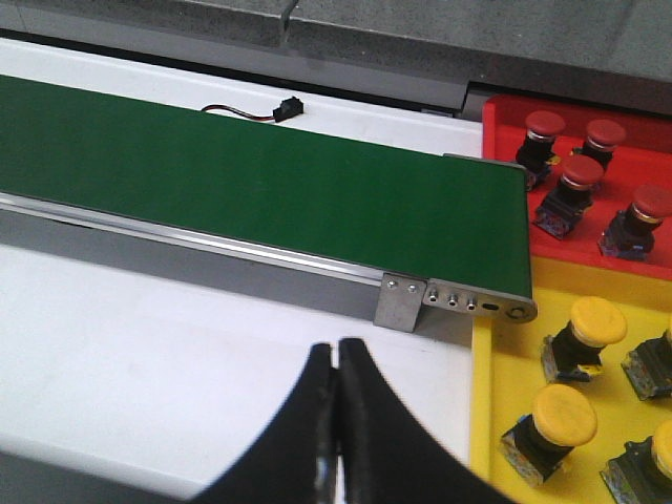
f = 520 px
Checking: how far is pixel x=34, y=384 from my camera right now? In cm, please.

Close to 38.9 cm.

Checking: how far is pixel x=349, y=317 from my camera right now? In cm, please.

Around 44.3 cm.

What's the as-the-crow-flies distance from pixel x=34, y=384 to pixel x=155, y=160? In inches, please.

Around 8.0 in, point to point.

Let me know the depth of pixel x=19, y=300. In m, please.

Its depth is about 0.437 m.

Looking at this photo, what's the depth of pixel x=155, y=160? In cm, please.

45.7 cm from the camera.

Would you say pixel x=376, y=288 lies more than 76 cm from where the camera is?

No

